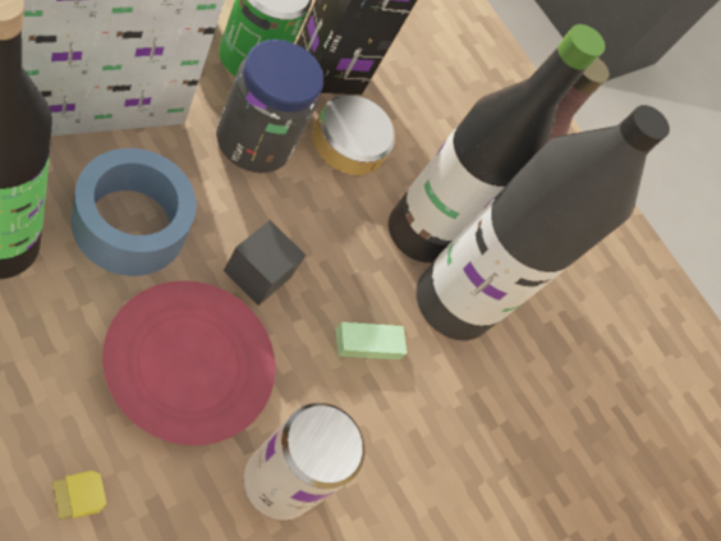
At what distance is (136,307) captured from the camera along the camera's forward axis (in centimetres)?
74.8

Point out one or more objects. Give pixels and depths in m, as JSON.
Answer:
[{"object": "block", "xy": [263, 262], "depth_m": 0.776}, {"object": "can", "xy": [304, 461], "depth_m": 0.627}, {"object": "bottle", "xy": [488, 150], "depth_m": 0.747}]

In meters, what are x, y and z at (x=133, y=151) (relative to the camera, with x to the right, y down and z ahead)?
(-0.209, -0.110, 0.778)

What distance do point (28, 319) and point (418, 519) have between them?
1.266ft

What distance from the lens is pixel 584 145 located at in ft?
2.199

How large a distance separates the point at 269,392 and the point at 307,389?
45mm

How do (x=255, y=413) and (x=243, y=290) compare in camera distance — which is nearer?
(x=255, y=413)

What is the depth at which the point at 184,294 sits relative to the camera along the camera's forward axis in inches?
30.40

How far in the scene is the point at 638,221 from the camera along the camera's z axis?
1.045 metres

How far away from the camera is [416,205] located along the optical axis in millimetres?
850

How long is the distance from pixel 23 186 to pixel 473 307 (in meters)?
0.418

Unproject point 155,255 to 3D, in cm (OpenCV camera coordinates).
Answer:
(-18.2, -1.4, 75.0)

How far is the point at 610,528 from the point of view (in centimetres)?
84.0

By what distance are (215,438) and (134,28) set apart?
0.354m

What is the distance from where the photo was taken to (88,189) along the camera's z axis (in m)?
0.744

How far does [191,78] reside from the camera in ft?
2.648
